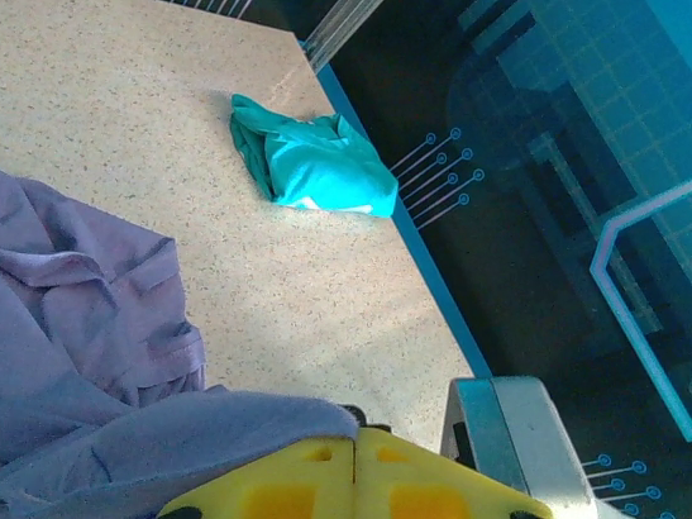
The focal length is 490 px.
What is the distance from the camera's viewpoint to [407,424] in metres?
0.582

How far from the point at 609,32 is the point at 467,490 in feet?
2.251

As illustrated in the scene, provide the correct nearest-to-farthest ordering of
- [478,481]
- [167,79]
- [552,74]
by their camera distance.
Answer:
[478,481] → [167,79] → [552,74]

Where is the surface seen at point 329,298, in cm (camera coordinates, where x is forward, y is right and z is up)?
(59.4, -2.0, -4.7)

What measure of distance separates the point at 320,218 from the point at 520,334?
1.139 feet

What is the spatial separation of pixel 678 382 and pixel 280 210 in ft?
1.782

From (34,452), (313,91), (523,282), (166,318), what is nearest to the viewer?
(34,452)

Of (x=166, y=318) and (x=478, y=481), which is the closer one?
(x=478, y=481)

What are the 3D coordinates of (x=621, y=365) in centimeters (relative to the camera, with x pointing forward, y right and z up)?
(64.6, 36.8, -14.1)

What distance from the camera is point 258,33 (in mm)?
756

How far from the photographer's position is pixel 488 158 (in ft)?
2.370

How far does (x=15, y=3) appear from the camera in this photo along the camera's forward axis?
0.494 m

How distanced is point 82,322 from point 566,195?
589 mm

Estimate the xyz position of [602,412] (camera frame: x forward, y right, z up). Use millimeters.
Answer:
(670, 356, -211)

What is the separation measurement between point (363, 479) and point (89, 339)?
0.343 m

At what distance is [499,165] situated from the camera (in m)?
0.714

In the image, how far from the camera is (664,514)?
0.640 meters

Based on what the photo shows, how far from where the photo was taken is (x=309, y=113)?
74.7 centimetres

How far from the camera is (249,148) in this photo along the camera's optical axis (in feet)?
1.965

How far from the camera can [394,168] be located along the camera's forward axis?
83.0 centimetres

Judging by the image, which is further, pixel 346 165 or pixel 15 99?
pixel 346 165

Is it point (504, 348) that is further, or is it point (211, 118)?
point (504, 348)

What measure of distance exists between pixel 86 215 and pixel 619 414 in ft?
2.255
